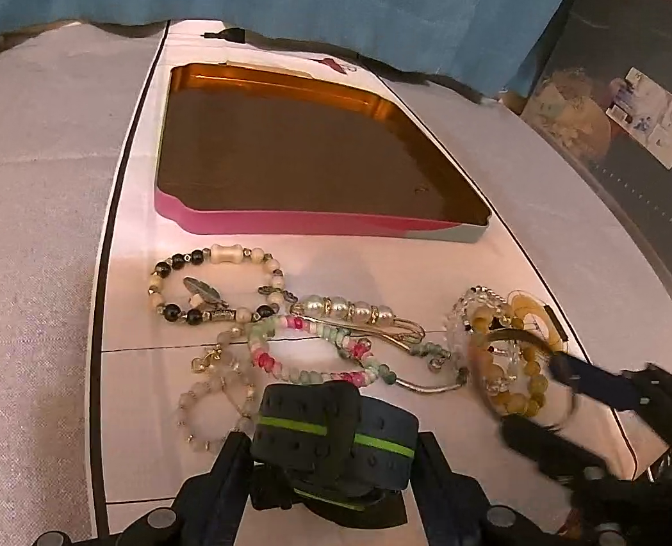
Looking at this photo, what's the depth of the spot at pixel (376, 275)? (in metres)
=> 0.232
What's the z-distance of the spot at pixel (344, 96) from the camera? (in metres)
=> 0.420
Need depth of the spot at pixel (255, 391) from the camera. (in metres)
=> 0.157
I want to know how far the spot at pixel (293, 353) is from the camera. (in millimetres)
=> 177
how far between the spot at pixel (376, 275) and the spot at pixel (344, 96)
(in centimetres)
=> 27.8
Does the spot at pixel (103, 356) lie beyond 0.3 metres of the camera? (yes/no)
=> no
